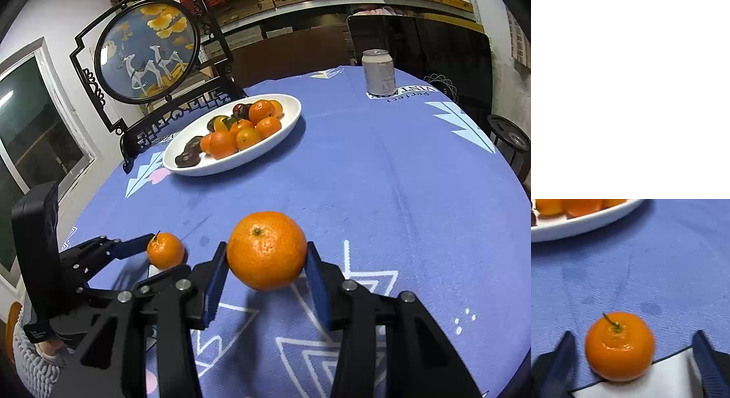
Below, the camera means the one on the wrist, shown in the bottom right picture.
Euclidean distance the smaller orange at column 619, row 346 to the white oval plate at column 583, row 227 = 4.8 inches
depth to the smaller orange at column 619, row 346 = 3.9 inches
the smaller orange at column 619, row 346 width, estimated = 1.5 inches
